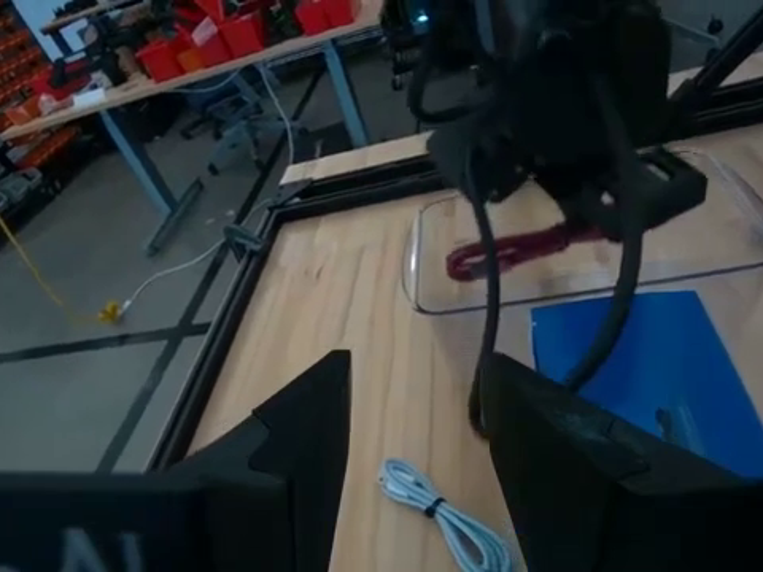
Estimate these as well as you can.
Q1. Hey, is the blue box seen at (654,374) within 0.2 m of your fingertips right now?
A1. yes

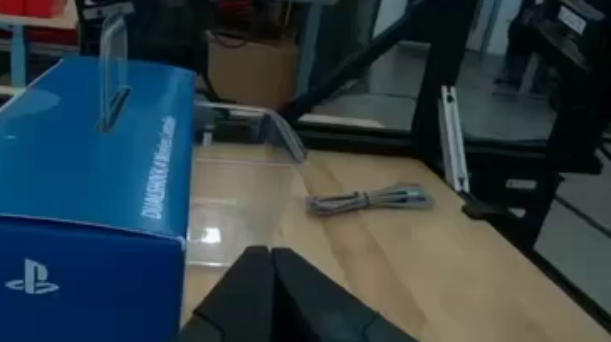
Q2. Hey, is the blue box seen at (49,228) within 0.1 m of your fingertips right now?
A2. yes

